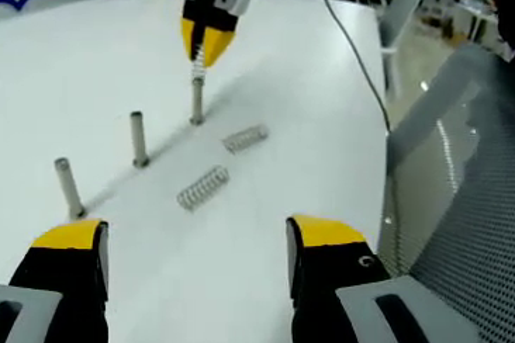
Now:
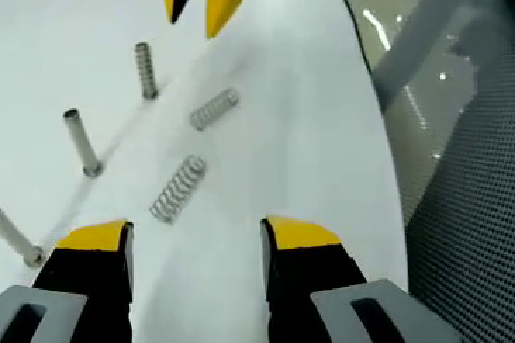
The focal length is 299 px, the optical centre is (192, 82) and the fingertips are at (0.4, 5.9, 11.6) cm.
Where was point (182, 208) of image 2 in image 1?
[203, 203]
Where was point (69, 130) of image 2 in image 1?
[131, 126]
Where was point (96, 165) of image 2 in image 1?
[144, 159]
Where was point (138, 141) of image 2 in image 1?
[181, 150]
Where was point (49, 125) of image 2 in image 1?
[105, 122]
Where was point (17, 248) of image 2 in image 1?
[70, 199]
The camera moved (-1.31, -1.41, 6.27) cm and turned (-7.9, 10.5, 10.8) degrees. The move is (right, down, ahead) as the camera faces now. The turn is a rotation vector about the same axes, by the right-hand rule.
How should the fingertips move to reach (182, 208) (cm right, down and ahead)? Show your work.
Same point in image 1: (203, 203)
Lens distortion: small
With the camera's turn undone = (203, 203) rotated by (7.9, -10.5, -10.8) degrees = (167, 159)
Disparity in y = 159 - 208 = -49 px
Pixels from centre = 159 - 82 = 77 px
Depth = (focal length * move down - pixels from centre * move ahead) / disparity = (299 * (-1.41) - 77 * 6.27) / (-49) = (-421.59 - 482.79) / (-49) = -904.38 / (-49) = 18.5 cm
Right of the camera ~ -0.7 cm
Down from the camera ~ 8.3 cm
From the fingertips = (right, down, depth) - fingertips = (-0.7, 8.3, 18.5) - (0.4, 5.9, 11.6) = (-1.1, 2.4, 6.9) cm
Between the fingers? no
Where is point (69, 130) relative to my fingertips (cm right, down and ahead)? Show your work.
Same point in image 1: (131, 126)
Lens distortion: small
With the camera's turn undone = (131, 126) rotated by (7.9, -10.5, -10.8) degrees = (79, 102)
Disparity in y = 102 - 130 = -28 px
Pixels from centre = 102 - 82 = 20 px
Depth = (focal length * move down - pixels from centre * move ahead) / disparity = (299 * (-1.41) - 20 * 6.27) / (-28) = (-421.59 - 125.4) / (-28) = -546.99 / (-28) = 19.5 cm
Right of the camera ~ -8.6 cm
Down from the camera ~ 3.3 cm
From the fingertips = (right, down, depth) - fingertips = (-8.6, 3.3, 19.5) - (0.4, 5.9, 11.6) = (-9.0, -2.6, 7.9) cm
Between the fingers? no
